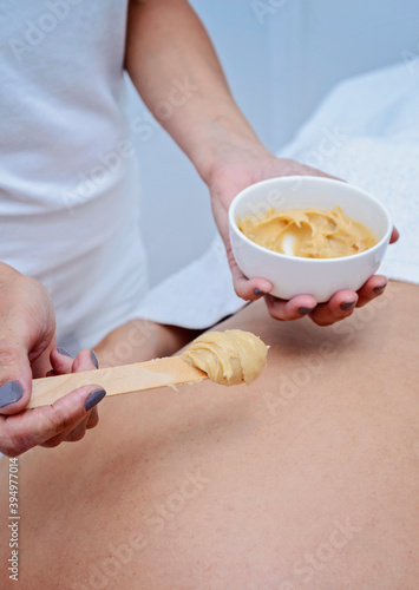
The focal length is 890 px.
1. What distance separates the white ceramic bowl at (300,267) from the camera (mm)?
572
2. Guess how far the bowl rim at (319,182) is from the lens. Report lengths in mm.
644
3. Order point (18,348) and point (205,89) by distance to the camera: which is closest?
point (18,348)
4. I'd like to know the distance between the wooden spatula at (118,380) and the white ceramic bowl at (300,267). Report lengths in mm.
139
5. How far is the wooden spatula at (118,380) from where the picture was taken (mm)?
533
